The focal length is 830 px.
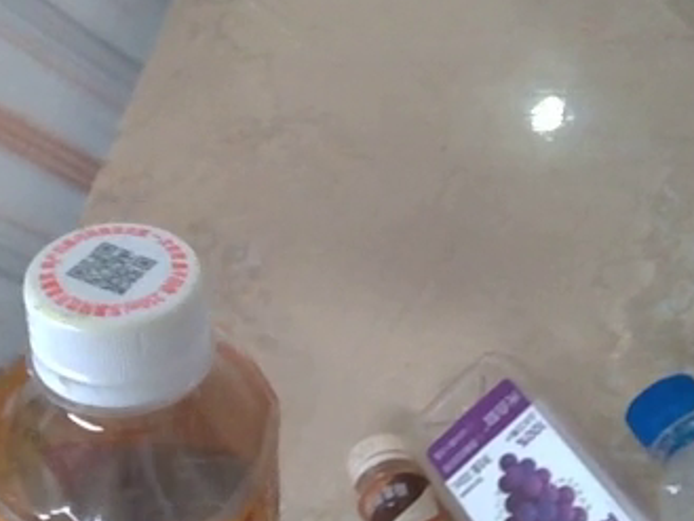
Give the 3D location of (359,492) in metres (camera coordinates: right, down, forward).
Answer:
(0.006, 0.114, 0.404)

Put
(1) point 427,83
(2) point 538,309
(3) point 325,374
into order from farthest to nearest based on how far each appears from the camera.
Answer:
(1) point 427,83 → (3) point 325,374 → (2) point 538,309

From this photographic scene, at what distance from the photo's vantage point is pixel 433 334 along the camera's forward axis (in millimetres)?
455

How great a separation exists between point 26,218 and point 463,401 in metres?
0.517

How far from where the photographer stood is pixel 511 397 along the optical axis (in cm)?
36.8

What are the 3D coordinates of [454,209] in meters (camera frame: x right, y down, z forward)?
(0.060, -0.028, 0.479)

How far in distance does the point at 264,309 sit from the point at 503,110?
19.1 centimetres

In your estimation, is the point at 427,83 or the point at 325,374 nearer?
the point at 325,374

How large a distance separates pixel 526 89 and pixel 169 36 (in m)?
0.378

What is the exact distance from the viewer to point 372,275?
0.495 metres

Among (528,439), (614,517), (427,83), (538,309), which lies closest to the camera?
(614,517)

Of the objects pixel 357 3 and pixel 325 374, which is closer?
pixel 325 374

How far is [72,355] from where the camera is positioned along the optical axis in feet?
0.425

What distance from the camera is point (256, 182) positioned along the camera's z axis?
1.940 feet

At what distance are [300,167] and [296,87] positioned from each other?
2.79 inches

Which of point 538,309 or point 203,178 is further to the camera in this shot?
point 203,178

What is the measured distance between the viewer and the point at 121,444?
139 mm

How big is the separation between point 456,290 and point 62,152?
0.464m

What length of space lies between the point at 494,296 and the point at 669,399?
12.6 cm

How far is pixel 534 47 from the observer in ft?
1.602

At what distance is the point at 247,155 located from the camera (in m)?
0.607

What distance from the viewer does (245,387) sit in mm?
153

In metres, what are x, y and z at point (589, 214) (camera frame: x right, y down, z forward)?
(0.120, -0.023, 0.428)
